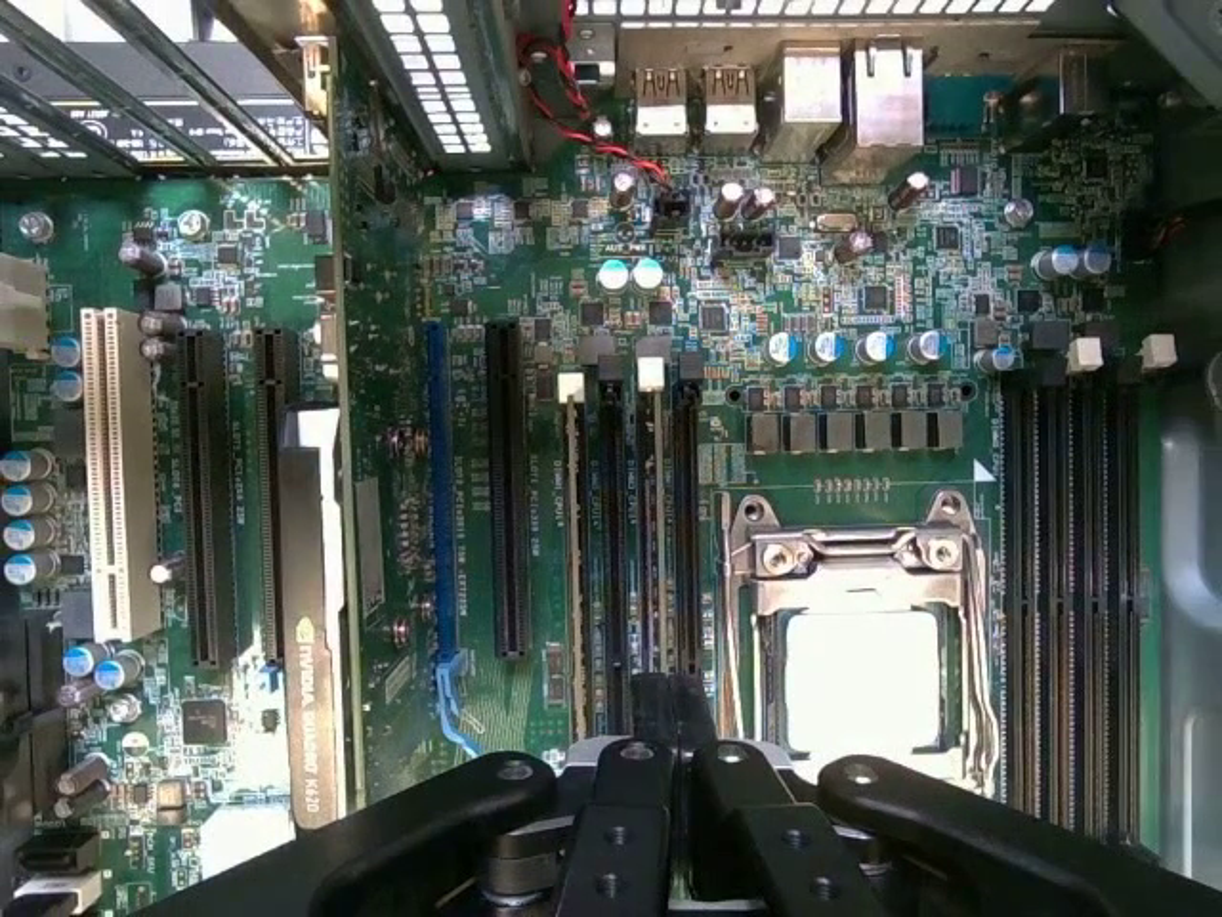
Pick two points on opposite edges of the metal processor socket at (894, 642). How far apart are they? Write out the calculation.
Actual size ≈ 6.6 cm
Opposite edges: (754, 647), (985, 640)
Size in pixels = sqrt((985 - 754)^2 + (647 - 640)^2) = 231 px
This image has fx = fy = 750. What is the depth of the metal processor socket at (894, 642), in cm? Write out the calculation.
Distance = focal length * actual size / size in pixels = 750 * 6.6 / 231 = 21.4 cm
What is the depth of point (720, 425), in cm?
20.9
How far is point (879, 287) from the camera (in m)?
0.209
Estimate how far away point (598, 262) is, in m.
0.207
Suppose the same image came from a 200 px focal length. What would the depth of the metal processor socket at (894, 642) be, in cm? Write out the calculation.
Distance = focal length * actual size / size in pixels = 200 * 6.6 / 231 = 5.7 cm
